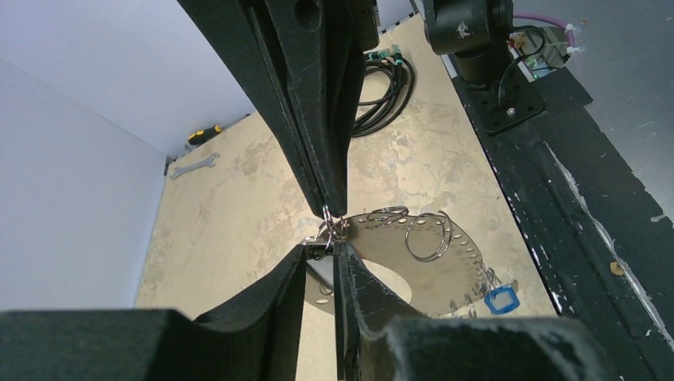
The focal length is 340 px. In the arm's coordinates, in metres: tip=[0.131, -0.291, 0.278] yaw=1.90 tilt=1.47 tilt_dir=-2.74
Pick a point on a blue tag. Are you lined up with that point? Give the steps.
Blue tag: pixel (501, 300)
Where the gripper would land, going straight down: (324, 249)
Error right in the image ≈ 0.029 m
Error up in the image ≈ 0.039 m, after correcting for the viewing angle (in raw pixels, the point is below the landing spot)
Image right, in the arm's axes = (cos(yaw), sin(yaw)) = (cos(1.90), sin(1.90)) = (-0.323, 0.946)
Image up, in the arm's axes = (-sin(yaw), cos(yaw)) = (-0.946, -0.323)
Move = error right × image right + error up × image up = 0.029 × (-0.323, 0.946) + 0.039 × (-0.946, -0.323) = (-0.046, 0.015) m
Goal = tip + move = (0.131, -0.291) + (-0.046, 0.015) = (0.085, -0.276) m
Distance to move = √((-0.046)² + 0.015²) = 0.048 m
Lined up (within 0.02 m)? 0.048 ≥ 0.02, so no
